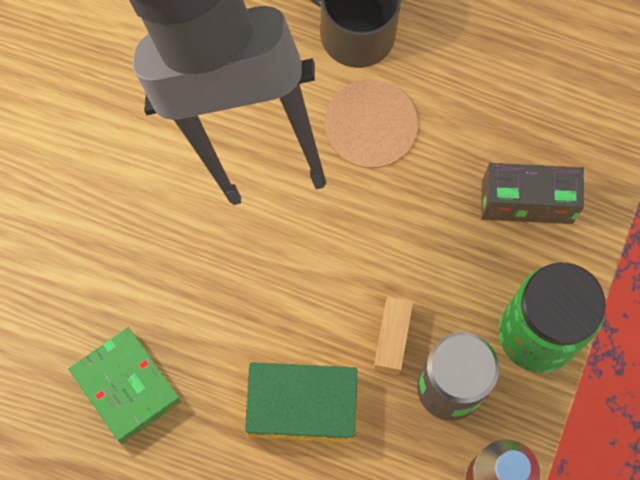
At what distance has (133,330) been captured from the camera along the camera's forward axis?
4.472 feet

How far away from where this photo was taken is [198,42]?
853mm

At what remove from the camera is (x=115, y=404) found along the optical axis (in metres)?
1.312

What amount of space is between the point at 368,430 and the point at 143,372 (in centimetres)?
22.9

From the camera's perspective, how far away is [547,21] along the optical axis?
1.460 metres

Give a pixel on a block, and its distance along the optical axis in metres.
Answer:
[393, 335], 1.336 metres

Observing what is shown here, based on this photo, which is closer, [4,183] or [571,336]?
[571,336]

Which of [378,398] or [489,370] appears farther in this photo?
[378,398]

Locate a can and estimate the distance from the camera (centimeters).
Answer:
(457, 376), 123.1 centimeters

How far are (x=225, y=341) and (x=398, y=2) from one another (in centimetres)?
38.5

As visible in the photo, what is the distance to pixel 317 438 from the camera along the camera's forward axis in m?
1.315

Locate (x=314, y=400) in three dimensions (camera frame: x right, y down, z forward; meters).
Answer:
(-0.005, 0.155, 1.307)

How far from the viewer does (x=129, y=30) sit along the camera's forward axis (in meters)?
1.452

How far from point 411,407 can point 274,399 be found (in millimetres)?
141

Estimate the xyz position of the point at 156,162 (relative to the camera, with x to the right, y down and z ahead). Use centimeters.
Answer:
(-17.1, -8.1, 141.2)

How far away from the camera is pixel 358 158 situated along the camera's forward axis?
1.411 metres

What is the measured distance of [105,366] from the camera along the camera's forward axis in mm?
1322

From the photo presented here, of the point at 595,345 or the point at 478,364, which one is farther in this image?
the point at 595,345

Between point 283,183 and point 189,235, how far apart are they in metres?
0.112
